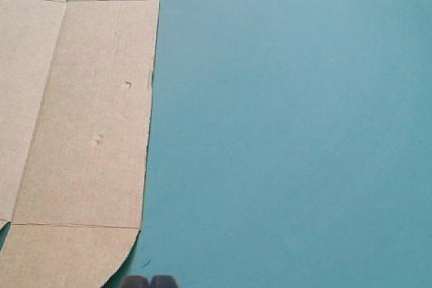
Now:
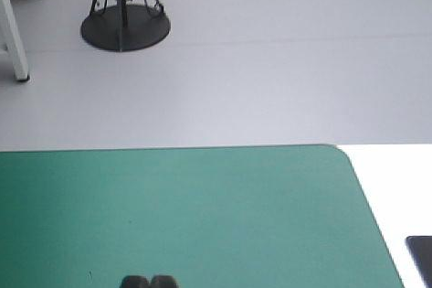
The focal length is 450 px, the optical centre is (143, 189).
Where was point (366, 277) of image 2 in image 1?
out of view
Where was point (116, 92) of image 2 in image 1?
out of view
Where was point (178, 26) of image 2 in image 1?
out of view
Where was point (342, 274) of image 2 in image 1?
out of view
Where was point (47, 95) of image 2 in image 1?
out of view
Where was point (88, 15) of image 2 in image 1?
out of view
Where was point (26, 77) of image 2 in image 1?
out of view
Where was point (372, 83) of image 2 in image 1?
out of view
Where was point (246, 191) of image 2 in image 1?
out of view
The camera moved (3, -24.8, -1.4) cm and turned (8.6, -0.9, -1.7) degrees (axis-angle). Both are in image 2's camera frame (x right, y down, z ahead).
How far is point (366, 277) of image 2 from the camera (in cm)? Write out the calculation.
Same point in image 1: out of view, so can't triangulate
Depth ≈ 52.5 cm
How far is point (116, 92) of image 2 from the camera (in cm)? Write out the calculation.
Same point in image 1: out of view, so can't triangulate
Depth ≈ 223.5 cm
